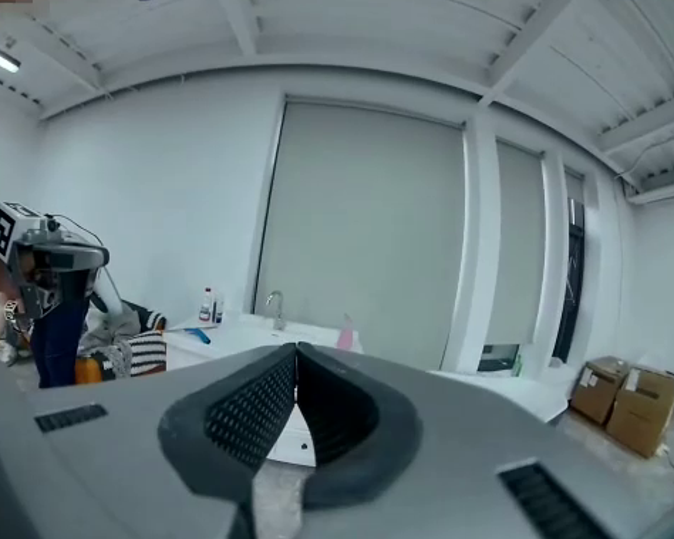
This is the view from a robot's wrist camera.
Report the depth value at point (309,46). A rough figure will do.
Answer:
The camera is 1.0 m from point (309,46).
Give the 3D distance separating point (309,46) and point (181,50). A rough figure will do.
Answer:
Close to 1.1 m.
Point (159,366) vs point (246,130): is the first one nearer the camera? Answer yes or no.
Answer:
Yes
Estimate how far from the lens point (181,50) is. A rough figure will do.
Answer:
Approximately 0.9 m.
